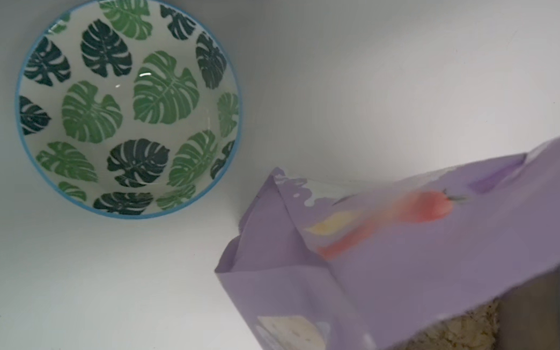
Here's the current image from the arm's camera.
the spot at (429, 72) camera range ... 0.297 m.
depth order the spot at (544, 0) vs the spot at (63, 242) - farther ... The spot at (544, 0).
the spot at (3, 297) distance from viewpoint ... 0.258 m.
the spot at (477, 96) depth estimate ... 0.296 m.
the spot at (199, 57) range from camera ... 0.251 m.
